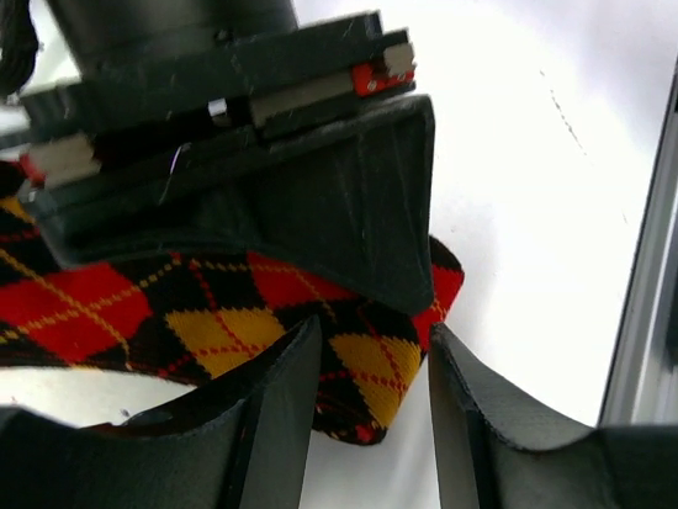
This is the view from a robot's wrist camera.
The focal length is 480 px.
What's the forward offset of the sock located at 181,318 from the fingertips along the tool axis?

To be level with the sock located at 181,318, the gripper must still advance 1.6 centimetres.

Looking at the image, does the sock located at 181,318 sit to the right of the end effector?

No

